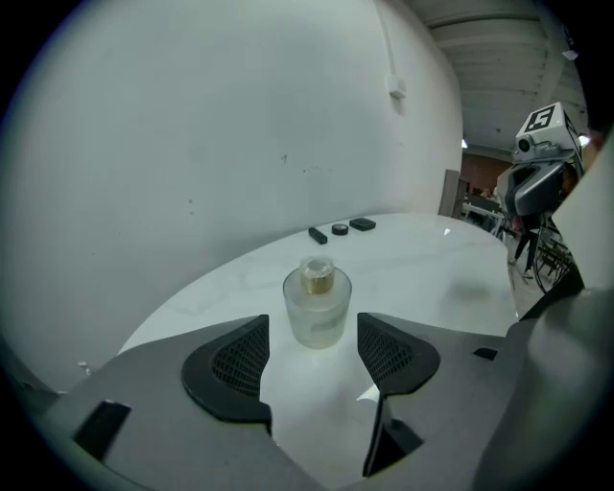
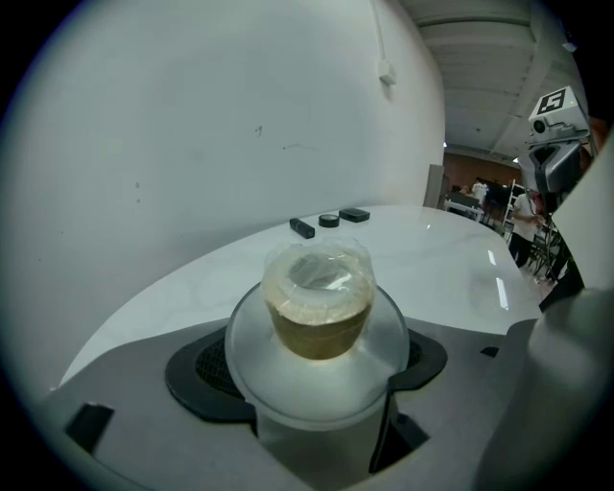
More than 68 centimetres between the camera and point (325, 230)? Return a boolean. False
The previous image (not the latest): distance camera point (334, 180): 43.9 centimetres
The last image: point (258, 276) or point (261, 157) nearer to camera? Point (258, 276)
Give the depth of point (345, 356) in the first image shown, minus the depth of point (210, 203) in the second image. -10.6 centimetres
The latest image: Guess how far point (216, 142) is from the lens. 20.5 centimetres
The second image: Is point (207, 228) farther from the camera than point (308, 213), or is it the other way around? Point (308, 213)
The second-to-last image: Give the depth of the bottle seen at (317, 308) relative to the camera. 11.5 centimetres
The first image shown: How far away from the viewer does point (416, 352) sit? 4.1 centimetres
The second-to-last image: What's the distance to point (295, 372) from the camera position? 12.2 centimetres
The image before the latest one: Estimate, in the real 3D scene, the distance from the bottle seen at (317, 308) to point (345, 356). 8.1 centimetres
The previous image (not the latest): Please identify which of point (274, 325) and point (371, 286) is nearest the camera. Point (274, 325)
